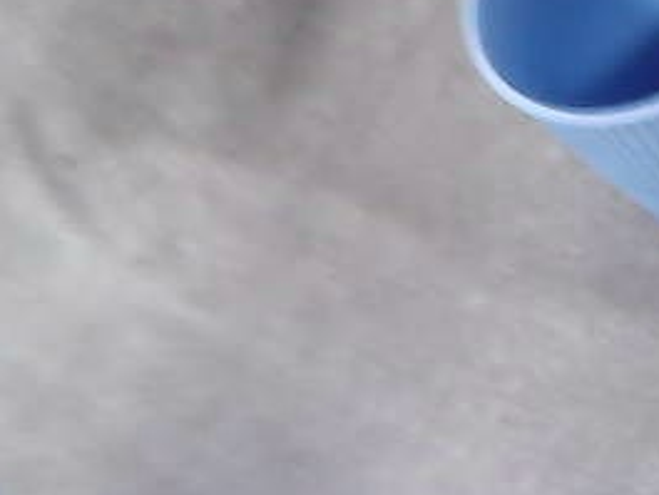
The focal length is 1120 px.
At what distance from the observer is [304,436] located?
39.4 centimetres

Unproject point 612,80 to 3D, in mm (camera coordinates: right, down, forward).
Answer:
(89, -52, 350)

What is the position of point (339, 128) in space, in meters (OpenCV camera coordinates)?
(0.004, -0.046, 0.434)

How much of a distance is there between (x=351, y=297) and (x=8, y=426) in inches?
6.28

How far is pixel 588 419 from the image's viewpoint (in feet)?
1.134

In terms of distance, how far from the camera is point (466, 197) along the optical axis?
1.299 ft

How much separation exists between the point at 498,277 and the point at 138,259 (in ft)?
0.517

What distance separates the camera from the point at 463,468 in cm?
36.0

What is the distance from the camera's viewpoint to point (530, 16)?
1.009 ft

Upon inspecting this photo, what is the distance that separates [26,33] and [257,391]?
0.763 ft

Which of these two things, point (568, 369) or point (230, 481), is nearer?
point (568, 369)

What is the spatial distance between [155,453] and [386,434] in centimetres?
9.6

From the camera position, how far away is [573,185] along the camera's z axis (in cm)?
37.7

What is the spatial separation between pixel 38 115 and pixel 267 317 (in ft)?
0.554

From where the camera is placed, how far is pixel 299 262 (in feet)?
1.382

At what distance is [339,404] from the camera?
39.1 cm

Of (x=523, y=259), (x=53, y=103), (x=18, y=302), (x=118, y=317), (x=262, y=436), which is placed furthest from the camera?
(x=53, y=103)

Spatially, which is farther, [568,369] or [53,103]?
[53,103]

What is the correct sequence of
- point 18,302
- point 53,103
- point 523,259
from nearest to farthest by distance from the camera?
point 523,259 → point 18,302 → point 53,103

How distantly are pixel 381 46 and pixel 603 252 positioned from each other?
0.422 feet

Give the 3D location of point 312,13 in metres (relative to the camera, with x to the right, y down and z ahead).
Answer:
(-0.007, -0.095, 0.460)

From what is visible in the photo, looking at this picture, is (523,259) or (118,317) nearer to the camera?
(523,259)

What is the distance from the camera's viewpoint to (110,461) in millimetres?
432
